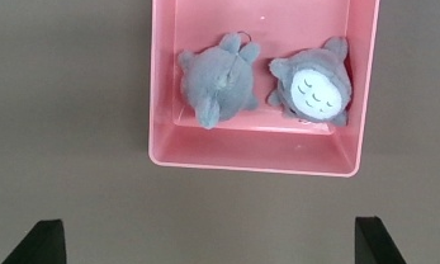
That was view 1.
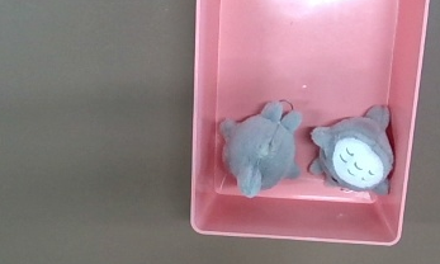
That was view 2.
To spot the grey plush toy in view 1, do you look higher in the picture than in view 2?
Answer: yes
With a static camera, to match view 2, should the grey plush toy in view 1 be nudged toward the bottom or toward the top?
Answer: toward the bottom
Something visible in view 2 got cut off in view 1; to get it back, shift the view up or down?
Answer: up
